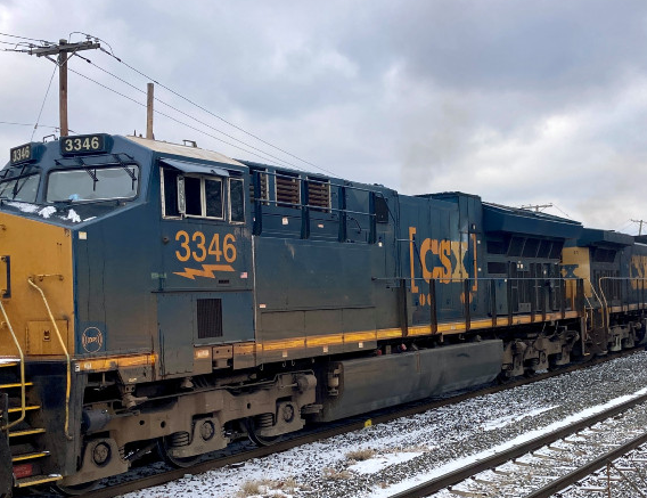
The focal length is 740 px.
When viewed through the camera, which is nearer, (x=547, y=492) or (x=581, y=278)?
(x=547, y=492)

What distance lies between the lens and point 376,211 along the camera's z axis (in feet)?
40.9

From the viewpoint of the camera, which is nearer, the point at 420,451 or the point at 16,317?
the point at 16,317

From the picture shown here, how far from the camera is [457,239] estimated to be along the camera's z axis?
15080 millimetres

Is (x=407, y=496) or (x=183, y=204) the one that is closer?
(x=407, y=496)

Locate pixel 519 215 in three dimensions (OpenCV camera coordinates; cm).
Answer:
(450, -75, 1671)

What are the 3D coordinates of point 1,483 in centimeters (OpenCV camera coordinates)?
(-286, 210, 664)

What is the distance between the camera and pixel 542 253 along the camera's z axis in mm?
18407

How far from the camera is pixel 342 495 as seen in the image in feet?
25.7

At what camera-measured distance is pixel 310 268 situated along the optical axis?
10.8 meters

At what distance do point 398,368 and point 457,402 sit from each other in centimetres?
218

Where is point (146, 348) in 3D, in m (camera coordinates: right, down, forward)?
(-1.97, 1.12, 8.33)

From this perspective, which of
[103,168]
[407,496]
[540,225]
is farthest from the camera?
[540,225]

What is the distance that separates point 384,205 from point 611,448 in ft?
17.8

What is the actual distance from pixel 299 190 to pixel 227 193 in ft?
5.43

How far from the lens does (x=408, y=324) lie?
42.3 ft

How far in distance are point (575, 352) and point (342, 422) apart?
1034 cm

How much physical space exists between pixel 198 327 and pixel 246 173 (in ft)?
6.94

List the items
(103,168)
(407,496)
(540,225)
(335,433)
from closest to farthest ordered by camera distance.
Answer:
(407,496) < (103,168) < (335,433) < (540,225)

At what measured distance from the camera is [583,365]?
19657 millimetres

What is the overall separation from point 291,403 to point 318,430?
110cm

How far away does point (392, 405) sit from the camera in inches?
497

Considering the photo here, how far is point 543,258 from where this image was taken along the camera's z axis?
18.5 meters
